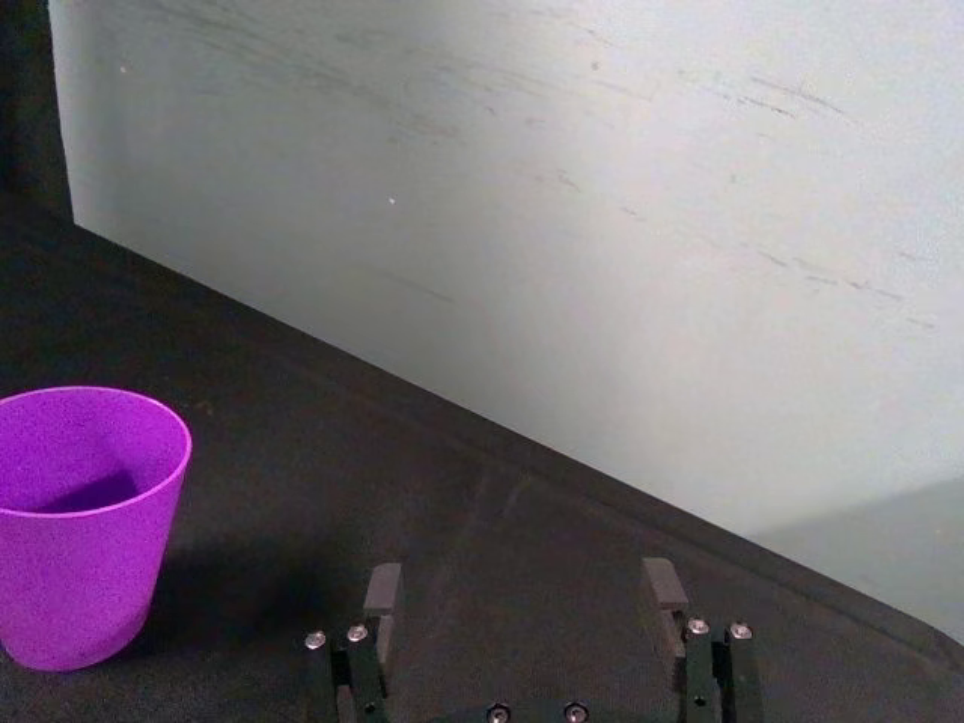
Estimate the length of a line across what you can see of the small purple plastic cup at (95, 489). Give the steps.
Real span ~ 9.7 cm
Endpoints: (95, 387), (95, 661)
Apparent span = 661 - 387 = 274 px
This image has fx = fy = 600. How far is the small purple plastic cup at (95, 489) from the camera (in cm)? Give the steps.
Distance from the camera = focal length * real span / apparent span = 600 * 9.7 / 274 = 21.2 cm
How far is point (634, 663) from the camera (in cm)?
29.0
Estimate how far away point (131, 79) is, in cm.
77.1
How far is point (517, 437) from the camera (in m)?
0.418
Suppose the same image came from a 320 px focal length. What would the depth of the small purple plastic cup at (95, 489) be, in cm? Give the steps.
Distance from the camera = focal length * real span / apparent span = 320 * 9.7 / 274 = 11.3 cm
